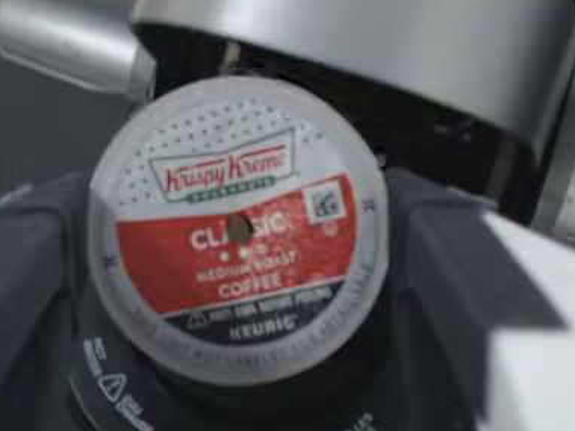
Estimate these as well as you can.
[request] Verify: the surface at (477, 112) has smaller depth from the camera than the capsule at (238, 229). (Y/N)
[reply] N
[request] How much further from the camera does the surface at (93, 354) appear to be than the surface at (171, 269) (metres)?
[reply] approx. 0.093 metres
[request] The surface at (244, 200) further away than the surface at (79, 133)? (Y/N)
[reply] N
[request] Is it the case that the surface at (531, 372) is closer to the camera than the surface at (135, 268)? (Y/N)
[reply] Y
